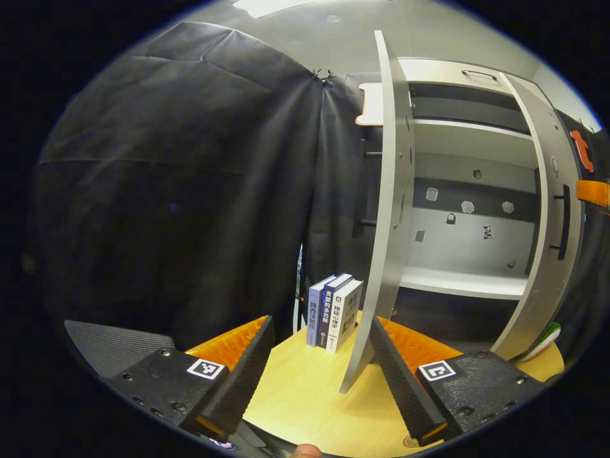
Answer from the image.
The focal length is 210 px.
The front-to-back separation from pixel (x=228, y=354) back to pixel (x=194, y=193) is 38.1 cm.
Between pixel (x=291, y=348) and pixel (x=343, y=372), the nearer to the camera turns out to be pixel (x=343, y=372).
Measured from the camera, pixel (x=345, y=348) is 57.2 cm away.
Looking through the camera, pixel (x=419, y=210) is about 61.2 cm away.
